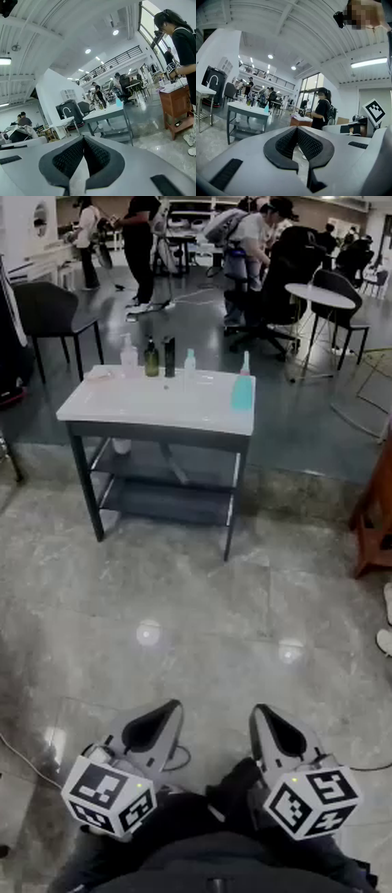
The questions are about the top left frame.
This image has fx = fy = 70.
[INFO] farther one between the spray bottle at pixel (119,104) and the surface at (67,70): surface at (67,70)
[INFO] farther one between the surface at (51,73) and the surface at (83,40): surface at (83,40)
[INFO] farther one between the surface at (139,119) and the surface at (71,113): surface at (71,113)
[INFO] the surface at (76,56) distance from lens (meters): 6.50
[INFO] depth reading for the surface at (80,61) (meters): 7.03
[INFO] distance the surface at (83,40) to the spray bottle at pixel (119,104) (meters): 6.32
